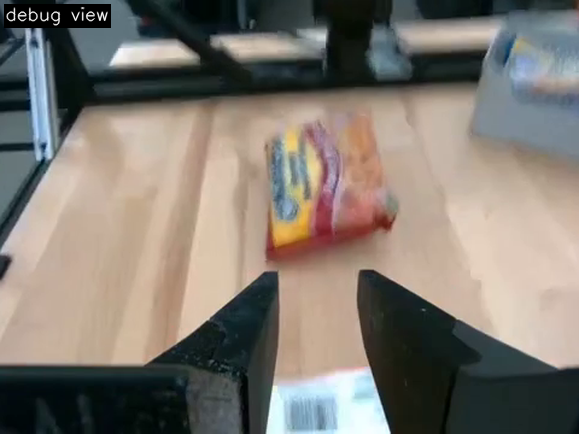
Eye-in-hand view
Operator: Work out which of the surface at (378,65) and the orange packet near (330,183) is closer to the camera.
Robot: the orange packet near (330,183)
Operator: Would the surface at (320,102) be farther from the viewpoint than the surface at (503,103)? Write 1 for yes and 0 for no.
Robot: 1
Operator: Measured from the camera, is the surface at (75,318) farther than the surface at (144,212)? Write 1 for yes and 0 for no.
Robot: 0
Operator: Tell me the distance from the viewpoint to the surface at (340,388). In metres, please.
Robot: around 0.228 meters
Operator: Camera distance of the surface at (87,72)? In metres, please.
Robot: around 0.508 meters
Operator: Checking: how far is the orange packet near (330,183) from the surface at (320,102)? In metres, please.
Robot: around 0.200 meters
